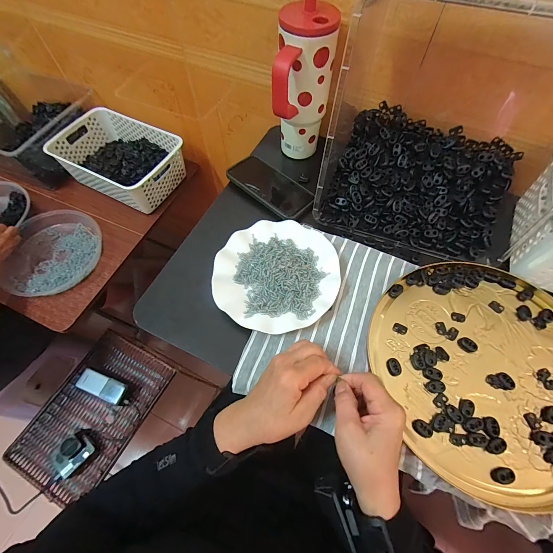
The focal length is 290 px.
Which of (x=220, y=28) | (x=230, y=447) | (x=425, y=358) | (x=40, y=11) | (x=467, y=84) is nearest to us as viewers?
(x=230, y=447)

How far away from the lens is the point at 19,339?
0.75 m

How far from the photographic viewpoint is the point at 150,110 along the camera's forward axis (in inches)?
32.56

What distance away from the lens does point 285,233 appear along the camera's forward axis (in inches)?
18.33

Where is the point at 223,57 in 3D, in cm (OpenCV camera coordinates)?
(-10.5, -43.4, 56.7)

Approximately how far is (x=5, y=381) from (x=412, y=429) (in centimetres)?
99.6

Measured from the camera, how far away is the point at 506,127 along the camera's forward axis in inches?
16.79

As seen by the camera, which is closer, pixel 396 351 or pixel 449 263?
pixel 396 351

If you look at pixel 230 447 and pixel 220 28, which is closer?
pixel 230 447

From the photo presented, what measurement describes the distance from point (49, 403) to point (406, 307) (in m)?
0.91

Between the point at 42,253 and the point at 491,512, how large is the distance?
0.97 m

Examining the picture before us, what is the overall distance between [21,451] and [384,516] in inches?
34.68

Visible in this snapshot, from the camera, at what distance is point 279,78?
40.2 cm

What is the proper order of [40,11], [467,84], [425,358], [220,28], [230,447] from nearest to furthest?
[230,447] < [425,358] < [467,84] < [220,28] < [40,11]

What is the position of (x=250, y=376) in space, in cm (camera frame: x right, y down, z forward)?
(-3.4, 13.1, 37.6)

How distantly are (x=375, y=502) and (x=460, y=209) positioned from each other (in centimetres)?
41.9

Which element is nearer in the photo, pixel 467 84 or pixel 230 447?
pixel 230 447

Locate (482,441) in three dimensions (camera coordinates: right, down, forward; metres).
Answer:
(0.240, 0.193, 0.334)

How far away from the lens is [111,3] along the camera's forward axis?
59.4cm

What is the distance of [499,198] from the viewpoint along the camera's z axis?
44.7 centimetres

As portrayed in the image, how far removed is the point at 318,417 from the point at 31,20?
1082mm

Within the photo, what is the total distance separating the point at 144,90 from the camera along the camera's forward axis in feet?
2.56

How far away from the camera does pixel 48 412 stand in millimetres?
748
